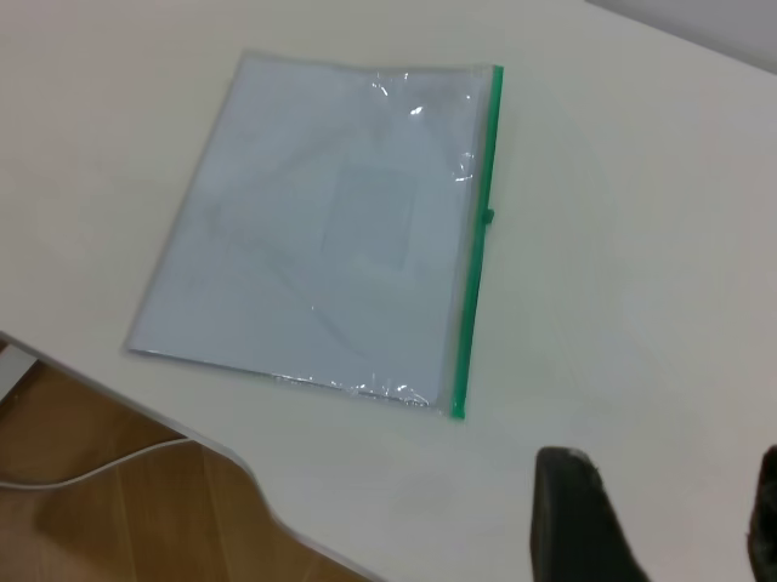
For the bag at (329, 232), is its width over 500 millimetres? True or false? False.
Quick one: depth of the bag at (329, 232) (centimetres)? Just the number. 57.4
